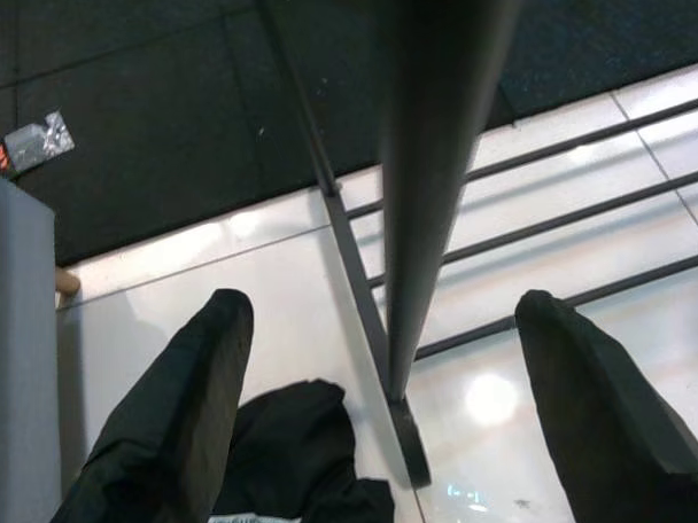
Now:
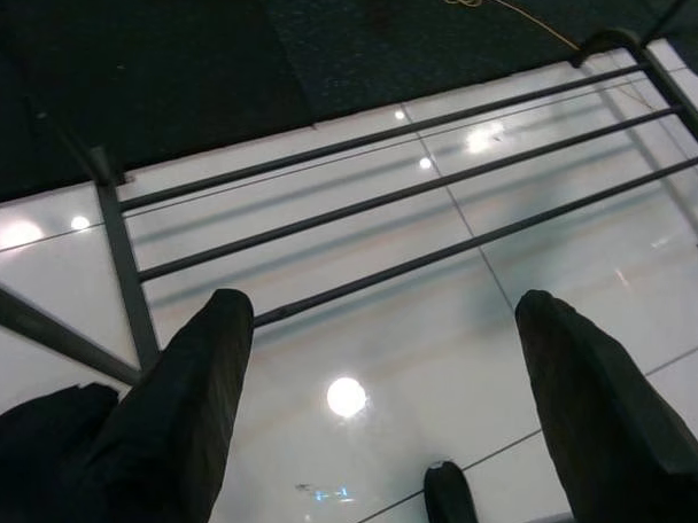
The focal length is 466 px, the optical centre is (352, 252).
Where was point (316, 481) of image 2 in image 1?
[534, 498]
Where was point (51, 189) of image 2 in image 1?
[271, 198]
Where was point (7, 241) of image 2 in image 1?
[242, 244]
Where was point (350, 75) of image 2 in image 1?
[552, 66]
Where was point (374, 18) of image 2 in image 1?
[576, 1]
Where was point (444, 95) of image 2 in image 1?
[665, 79]
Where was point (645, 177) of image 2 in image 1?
out of view
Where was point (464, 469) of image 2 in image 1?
out of view
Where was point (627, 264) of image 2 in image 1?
out of view
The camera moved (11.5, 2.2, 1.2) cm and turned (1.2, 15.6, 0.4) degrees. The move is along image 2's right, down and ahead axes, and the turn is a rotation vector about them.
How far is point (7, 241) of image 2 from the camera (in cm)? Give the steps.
Match in image 1: (242, 244)
Lens distortion: small
Without the rotation = (242, 244) rotated by (-1.2, -15.6, -0.4) degrees = (95, 255)
Parallax in x = 95 - 7 = 88 px
Pixels from centre = 95 - 352 = -257 px
Depth = (focal length * move right - pixels from centre * move ahead) / parallax = (466 * 11.5 - (-257) * 1.2) / 88 = (5359 - (-308.4)) / 88 = 5667.4 / 88 = 64.4 cm
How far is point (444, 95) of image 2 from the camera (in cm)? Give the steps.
Match in image 1: (665, 79)
Lens distortion: small
Without the rotation = (665, 79) rotated by (-1.2, -15.6, -0.4) degrees = (504, 109)
Parallax in x = 504 - 444 = 60 px
Pixels from centre = 504 - 352 = 152 px
Depth = (focal length * move right - pixels from centre * move ahead) / parallax = (466 * 11.5 - 152 * 1.2) / 60 = (5359 - 182.4) / 60 = 5176.6 / 60 = 86.3 cm
